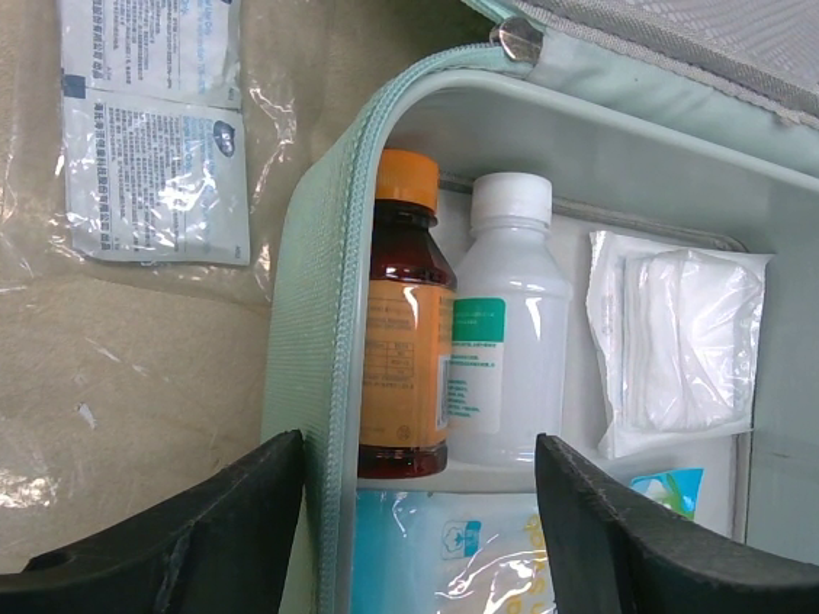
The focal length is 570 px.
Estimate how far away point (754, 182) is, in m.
0.20
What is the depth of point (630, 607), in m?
0.08
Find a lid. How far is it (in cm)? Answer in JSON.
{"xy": [408, 174], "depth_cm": 17.2}
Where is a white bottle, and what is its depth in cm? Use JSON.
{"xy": [513, 293], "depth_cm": 18.4}
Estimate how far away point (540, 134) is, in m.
0.17
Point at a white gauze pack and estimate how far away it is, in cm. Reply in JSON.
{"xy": [674, 311], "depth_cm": 25.3}
